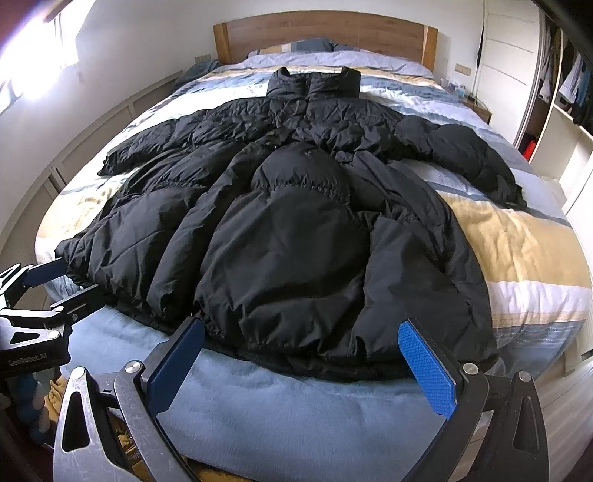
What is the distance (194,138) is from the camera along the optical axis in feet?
1.312

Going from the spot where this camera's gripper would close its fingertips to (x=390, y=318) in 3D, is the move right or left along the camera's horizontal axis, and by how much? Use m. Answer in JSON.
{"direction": "right", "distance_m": 0.065}

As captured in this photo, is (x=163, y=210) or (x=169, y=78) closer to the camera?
(x=163, y=210)

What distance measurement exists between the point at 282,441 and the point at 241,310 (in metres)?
0.121

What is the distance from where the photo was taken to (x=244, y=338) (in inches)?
7.15

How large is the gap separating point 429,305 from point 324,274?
9.4 centimetres

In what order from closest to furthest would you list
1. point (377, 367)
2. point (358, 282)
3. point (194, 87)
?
point (377, 367)
point (358, 282)
point (194, 87)

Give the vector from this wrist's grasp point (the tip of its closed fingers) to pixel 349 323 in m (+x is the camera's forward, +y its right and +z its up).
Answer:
(0.047, 0.038, -0.022)

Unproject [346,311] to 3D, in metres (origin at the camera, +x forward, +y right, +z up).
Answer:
(0.181, 0.037, -0.049)

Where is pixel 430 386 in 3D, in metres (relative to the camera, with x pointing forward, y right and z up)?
(0.070, 0.052, -0.054)

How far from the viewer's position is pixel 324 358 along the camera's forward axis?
16.9cm

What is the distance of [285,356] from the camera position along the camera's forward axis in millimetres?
184

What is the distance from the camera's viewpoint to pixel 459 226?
0.785 ft

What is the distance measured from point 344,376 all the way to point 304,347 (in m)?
0.049

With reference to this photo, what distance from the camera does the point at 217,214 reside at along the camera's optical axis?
236 mm

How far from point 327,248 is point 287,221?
4.7cm

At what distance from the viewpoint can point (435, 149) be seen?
354 mm

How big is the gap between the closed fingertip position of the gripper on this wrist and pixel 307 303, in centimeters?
5.2

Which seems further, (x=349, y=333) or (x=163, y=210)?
(x=163, y=210)

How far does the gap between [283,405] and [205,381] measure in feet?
0.249

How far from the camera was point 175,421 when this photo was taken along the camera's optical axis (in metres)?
0.144

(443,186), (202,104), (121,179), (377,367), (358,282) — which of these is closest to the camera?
(377,367)

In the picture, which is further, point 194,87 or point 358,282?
point 194,87

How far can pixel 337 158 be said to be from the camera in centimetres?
34.6

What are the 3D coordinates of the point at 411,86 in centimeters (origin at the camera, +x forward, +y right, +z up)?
(87.6, 59.3, 89.0)

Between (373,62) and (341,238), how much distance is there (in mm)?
1614

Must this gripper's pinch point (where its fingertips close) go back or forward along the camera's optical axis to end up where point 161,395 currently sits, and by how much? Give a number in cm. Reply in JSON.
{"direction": "back", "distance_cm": 6.9}
